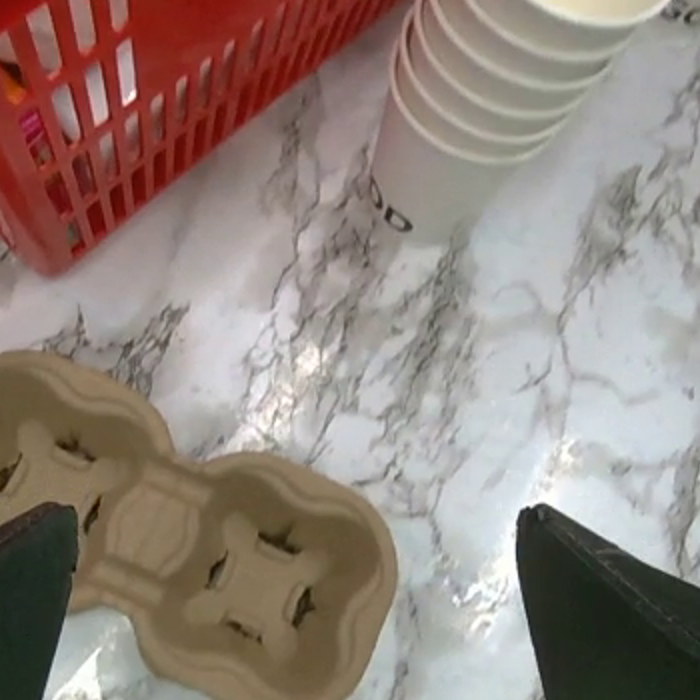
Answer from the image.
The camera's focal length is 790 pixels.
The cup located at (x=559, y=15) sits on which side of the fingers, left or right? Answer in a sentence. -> Relative to my fingers, the cup located at (x=559, y=15) is on my right.
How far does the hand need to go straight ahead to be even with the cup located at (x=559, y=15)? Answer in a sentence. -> The cup located at (x=559, y=15) lies ahead of the gripper tips, along the gripper axis, by 20.8 cm.
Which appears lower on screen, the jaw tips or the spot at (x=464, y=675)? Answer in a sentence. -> In the picture, the spot at (x=464, y=675) appears lower than the jaw tips.
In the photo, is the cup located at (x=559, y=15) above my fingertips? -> Yes.
